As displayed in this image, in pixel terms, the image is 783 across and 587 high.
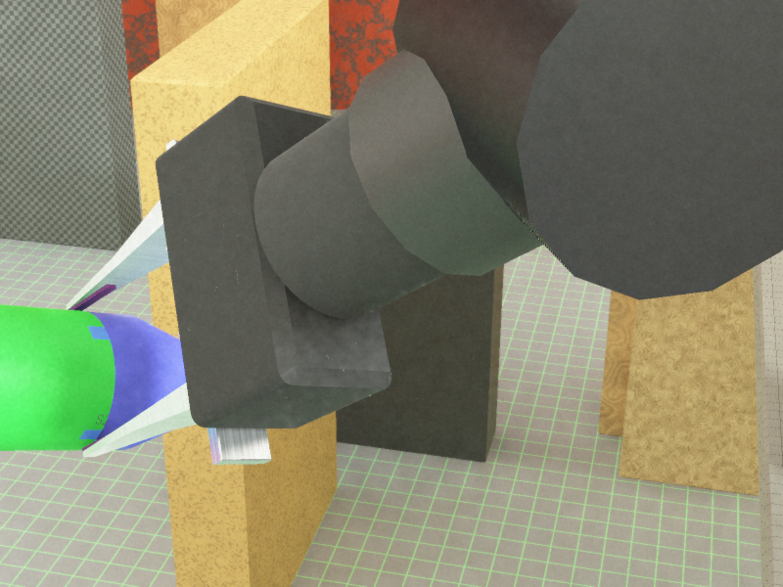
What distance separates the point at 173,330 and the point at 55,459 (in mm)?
744

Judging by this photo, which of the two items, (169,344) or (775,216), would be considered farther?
(169,344)

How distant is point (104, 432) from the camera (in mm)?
536

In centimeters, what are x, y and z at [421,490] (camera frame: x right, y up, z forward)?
(4.8, -31.7, 205.1)

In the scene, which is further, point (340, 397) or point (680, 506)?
point (680, 506)

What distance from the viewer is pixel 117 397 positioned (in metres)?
0.53

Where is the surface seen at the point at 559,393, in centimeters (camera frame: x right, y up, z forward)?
(30.5, -18.3, 231.9)

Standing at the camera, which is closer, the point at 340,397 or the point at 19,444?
the point at 340,397

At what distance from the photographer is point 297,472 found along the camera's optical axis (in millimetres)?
1799

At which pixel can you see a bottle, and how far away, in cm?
[78,376], 51.8 cm

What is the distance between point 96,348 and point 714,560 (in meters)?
1.54

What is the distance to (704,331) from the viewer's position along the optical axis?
1.93 meters

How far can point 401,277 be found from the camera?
40.2 centimetres

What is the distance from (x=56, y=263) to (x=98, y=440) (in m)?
2.35

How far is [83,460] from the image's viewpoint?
6.964ft

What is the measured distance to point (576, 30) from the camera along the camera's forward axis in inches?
11.54

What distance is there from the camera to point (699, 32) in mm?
302

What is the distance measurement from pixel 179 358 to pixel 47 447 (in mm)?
69
